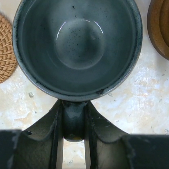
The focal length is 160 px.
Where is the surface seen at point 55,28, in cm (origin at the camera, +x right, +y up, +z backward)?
(-2.2, 4.2, -11.9)

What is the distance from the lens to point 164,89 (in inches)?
8.01

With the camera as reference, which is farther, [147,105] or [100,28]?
[147,105]

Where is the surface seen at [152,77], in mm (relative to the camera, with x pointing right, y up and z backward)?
(82, 9, -200)

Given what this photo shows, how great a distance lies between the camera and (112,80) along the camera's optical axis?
4.06 inches

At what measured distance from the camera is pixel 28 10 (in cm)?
9.6

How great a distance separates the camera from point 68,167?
0.750 feet

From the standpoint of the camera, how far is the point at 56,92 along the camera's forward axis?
99 mm

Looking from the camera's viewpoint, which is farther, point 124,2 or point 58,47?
point 58,47

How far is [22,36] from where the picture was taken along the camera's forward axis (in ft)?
0.32

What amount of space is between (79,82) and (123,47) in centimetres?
3.8

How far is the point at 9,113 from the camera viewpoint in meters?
0.22

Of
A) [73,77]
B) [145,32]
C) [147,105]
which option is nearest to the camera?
[73,77]

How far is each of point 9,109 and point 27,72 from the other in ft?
0.47

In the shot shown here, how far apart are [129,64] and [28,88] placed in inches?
5.84

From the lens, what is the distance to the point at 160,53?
187 mm

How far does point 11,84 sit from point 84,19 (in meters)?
0.14

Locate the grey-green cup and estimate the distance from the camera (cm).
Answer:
(78, 37), 12.4 cm
